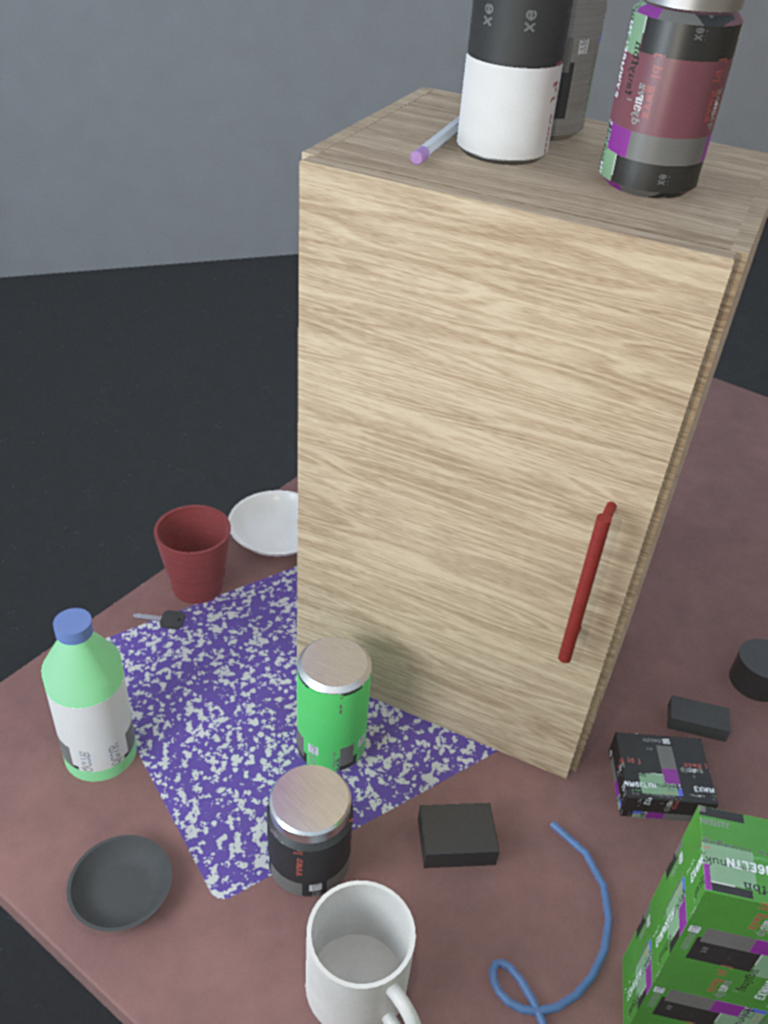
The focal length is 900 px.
Question: What's the distance from my viewpoint to the bottle at (88, 699)?
Answer: 760 mm

Question: Depth of the box at (660, 776) from the viewer?
Answer: 838 mm

Question: Can you tell how far pixel (594, 130) is from the camera?
Answer: 719 mm

Question: Straight-line distance, the bowl at (119, 883) to the bottle at (88, 699)?
Answer: 155 mm

